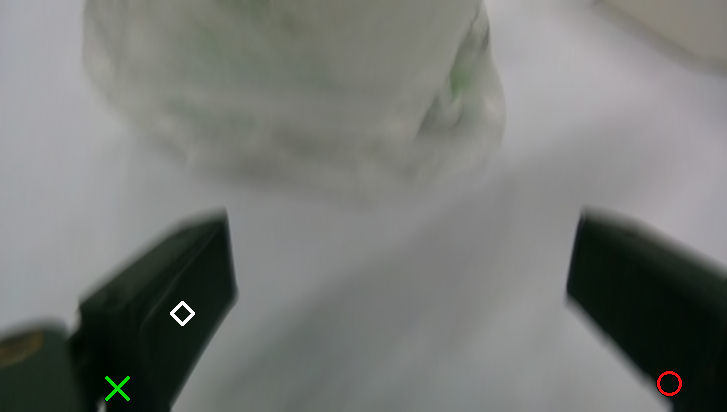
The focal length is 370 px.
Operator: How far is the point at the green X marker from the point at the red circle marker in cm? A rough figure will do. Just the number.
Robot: 10
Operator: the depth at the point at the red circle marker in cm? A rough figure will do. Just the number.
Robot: 7
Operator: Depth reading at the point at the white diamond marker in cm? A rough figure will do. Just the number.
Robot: 7
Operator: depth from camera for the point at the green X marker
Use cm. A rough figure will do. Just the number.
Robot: 6
